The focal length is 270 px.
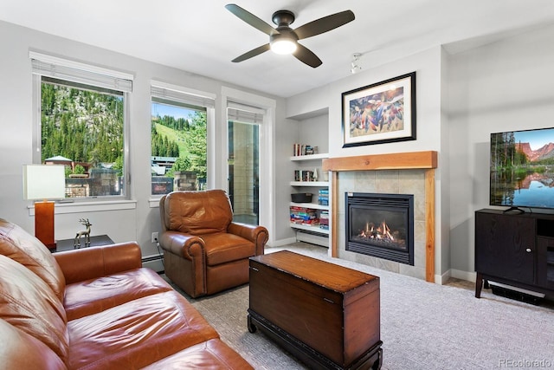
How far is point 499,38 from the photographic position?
278 cm

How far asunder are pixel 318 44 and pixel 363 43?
47 centimetres

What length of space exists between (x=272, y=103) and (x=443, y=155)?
2.73m

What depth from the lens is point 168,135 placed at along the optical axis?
3629 mm

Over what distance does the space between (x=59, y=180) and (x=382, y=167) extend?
10.7ft

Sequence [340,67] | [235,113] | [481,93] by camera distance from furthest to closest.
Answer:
[235,113], [340,67], [481,93]

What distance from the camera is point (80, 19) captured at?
8.00 feet

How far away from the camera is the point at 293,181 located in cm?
493

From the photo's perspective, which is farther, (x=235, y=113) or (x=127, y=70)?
(x=235, y=113)

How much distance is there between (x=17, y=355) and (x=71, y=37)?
128 inches

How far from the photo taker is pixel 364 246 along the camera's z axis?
144 inches

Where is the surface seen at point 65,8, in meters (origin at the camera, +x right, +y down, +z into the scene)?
(-1.78, -1.49, 2.28)

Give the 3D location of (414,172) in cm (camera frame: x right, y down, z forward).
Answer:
(161, -14, 317)

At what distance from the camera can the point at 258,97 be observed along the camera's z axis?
4410mm

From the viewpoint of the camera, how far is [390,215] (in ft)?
11.2

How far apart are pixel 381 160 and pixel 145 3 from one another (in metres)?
2.87

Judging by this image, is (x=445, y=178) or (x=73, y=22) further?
(x=445, y=178)

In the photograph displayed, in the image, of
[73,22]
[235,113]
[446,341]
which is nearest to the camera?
[446,341]

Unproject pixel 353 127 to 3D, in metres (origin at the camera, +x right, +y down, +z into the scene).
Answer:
(1.07, -0.80, 3.76)

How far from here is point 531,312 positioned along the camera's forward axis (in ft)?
7.52

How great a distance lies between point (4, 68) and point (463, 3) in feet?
13.3

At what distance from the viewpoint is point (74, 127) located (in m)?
2.96

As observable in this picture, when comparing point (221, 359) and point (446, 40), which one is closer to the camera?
point (221, 359)
